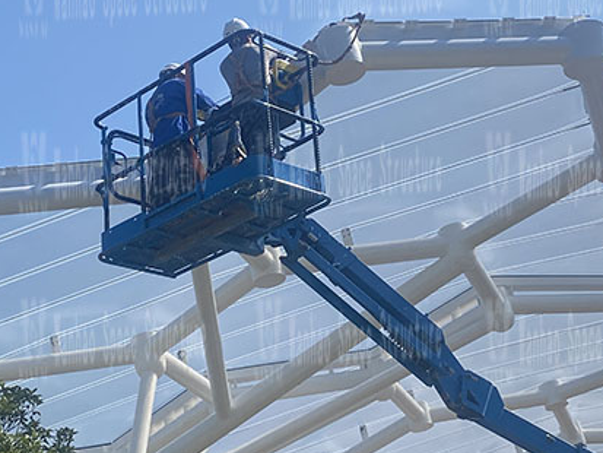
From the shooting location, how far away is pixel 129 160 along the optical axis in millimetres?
16846

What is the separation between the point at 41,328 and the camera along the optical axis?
79.5ft

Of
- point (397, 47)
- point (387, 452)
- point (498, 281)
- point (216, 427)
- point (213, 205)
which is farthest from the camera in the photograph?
point (387, 452)

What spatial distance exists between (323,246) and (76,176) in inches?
195

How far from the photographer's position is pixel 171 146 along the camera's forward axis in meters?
14.3

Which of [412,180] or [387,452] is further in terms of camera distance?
[387,452]

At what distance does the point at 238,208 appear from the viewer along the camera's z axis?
14.0m

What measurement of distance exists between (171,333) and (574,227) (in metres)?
7.69

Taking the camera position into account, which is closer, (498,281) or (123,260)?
(123,260)

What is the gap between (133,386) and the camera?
27759 mm

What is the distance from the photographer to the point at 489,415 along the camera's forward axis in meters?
15.5

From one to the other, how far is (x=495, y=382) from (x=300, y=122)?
18.7 m

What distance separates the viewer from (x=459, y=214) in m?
22.5

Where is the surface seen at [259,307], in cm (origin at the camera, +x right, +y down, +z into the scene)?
(-82, 156, 2528)

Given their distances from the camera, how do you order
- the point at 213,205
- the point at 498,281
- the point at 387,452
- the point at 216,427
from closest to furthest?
the point at 213,205, the point at 216,427, the point at 498,281, the point at 387,452

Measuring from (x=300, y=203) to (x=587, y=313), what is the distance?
13979 millimetres

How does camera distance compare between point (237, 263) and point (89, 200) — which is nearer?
point (89, 200)

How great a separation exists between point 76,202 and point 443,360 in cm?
598

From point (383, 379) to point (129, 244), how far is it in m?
10.2

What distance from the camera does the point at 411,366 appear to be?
15308mm

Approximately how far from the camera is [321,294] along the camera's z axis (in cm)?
1496

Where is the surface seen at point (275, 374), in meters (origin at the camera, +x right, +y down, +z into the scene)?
(-0.43, 2.43, 21.45)

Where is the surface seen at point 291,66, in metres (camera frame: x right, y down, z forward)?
(-0.11, -1.80, 14.82)
